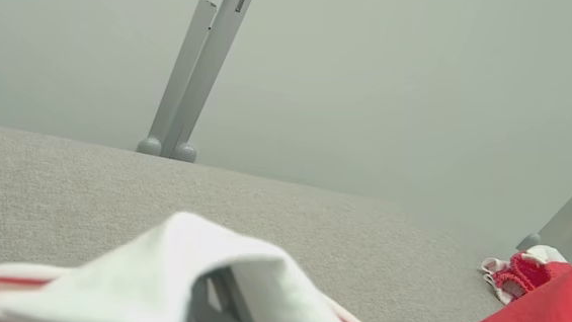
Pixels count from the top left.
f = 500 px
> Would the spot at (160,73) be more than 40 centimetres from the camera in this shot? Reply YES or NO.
YES
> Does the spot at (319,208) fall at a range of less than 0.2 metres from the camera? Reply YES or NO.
NO
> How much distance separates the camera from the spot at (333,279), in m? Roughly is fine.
Close to 0.43 metres.
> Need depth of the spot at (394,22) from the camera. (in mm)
Roughly 914 millimetres from the viewpoint.
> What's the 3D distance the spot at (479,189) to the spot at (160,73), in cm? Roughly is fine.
Close to 84 centimetres.
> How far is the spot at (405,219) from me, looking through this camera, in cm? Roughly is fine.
Looks like 65 centimetres.
